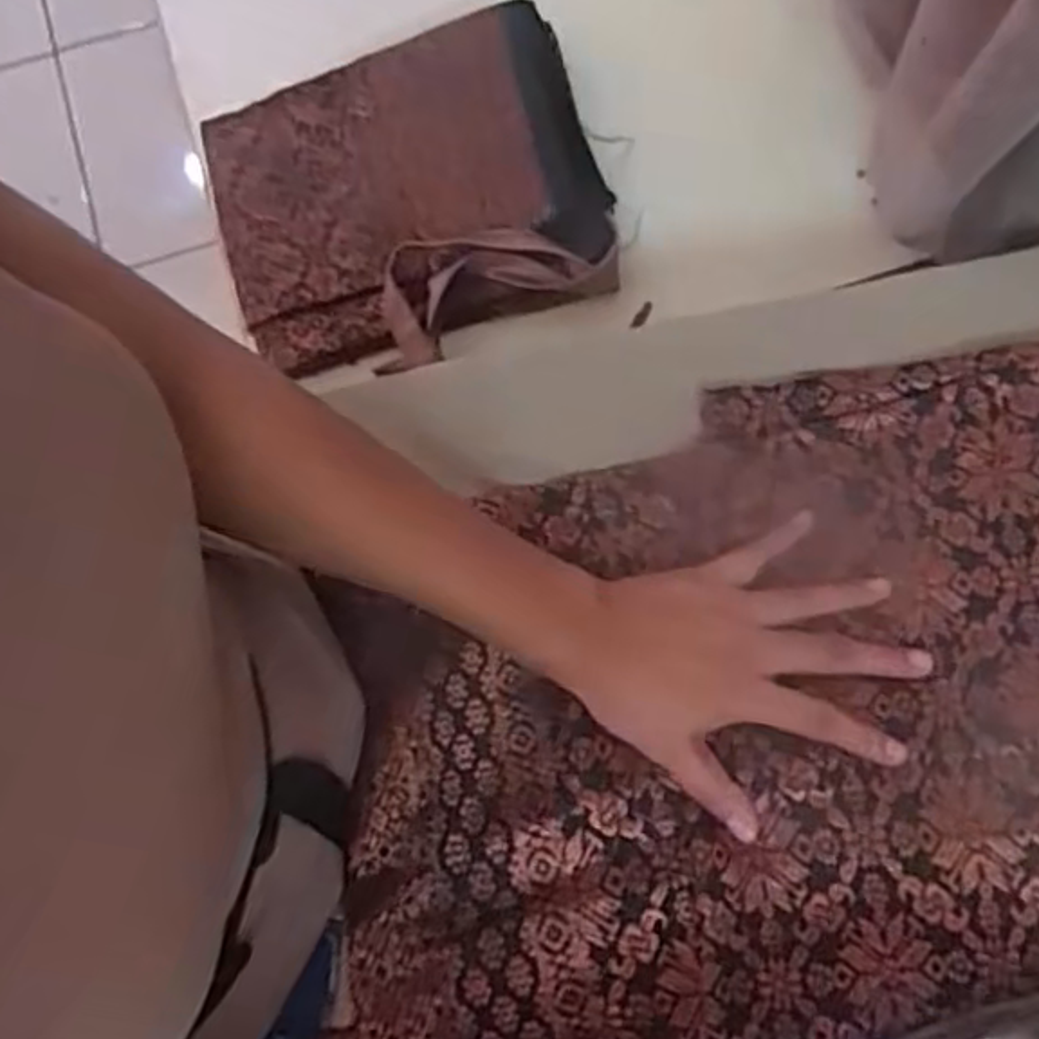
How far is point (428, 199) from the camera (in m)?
0.707
